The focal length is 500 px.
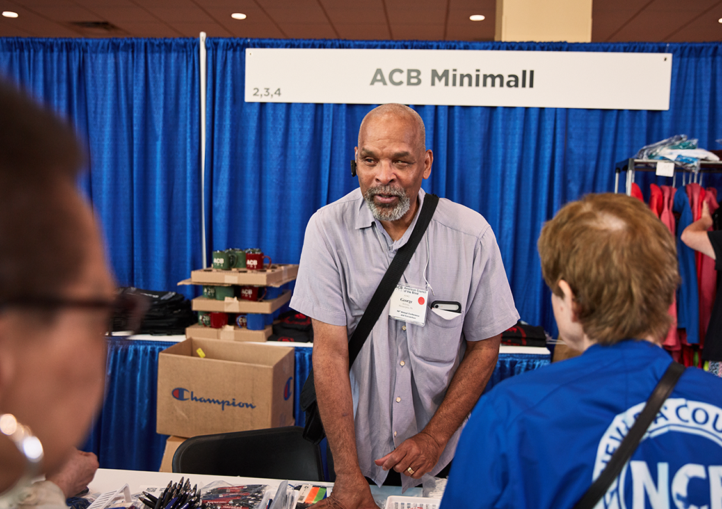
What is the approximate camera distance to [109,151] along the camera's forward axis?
347 centimetres

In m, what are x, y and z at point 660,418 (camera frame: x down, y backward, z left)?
(0.23, -0.72, -0.43)

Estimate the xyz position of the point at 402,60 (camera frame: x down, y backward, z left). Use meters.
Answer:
(-1.22, -3.16, -0.26)

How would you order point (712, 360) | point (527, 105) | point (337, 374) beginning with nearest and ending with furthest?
point (337, 374) → point (712, 360) → point (527, 105)

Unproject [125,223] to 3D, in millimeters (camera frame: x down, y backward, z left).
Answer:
(-215, -3514, 1649)

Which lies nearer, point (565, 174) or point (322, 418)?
point (322, 418)

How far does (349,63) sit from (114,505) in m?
2.74

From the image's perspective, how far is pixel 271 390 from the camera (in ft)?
7.75

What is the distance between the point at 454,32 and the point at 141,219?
153 inches

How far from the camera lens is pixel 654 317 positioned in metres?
0.81

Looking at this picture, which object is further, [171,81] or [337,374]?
[171,81]

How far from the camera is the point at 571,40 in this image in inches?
134

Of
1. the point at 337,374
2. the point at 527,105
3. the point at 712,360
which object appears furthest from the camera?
the point at 527,105

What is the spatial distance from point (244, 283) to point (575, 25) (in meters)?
2.78

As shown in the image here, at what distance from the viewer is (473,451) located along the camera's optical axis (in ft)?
2.68

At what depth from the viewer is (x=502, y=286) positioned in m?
1.55

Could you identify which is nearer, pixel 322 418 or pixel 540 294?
pixel 322 418

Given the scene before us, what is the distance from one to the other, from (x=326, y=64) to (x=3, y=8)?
13.2 ft

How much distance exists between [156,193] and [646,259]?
10.8ft

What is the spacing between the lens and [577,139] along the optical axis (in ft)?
10.8

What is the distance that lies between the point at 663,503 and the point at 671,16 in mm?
5503

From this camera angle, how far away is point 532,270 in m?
3.32

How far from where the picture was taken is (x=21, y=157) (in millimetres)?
294
